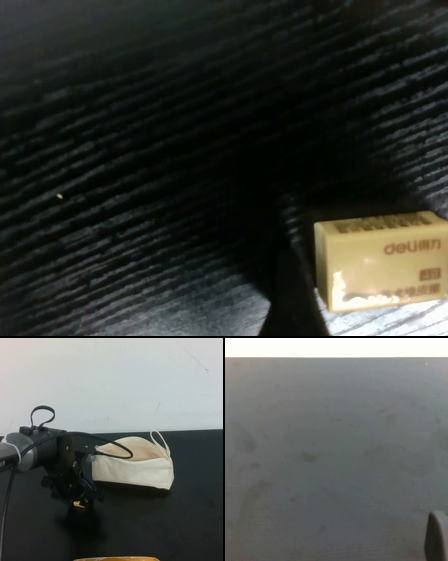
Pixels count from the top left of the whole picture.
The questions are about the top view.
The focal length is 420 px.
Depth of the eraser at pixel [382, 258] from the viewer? Close to 10.7 cm.
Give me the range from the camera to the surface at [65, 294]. About 11.6 cm from the camera.
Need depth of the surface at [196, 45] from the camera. The depth is 10.3 cm.
